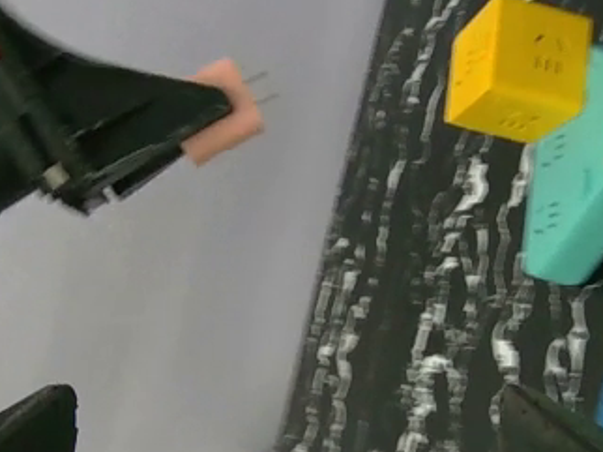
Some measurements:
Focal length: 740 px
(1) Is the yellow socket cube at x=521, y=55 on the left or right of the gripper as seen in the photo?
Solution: right
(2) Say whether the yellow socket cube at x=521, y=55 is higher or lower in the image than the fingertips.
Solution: higher
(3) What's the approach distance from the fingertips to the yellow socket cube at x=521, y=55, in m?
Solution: 0.286
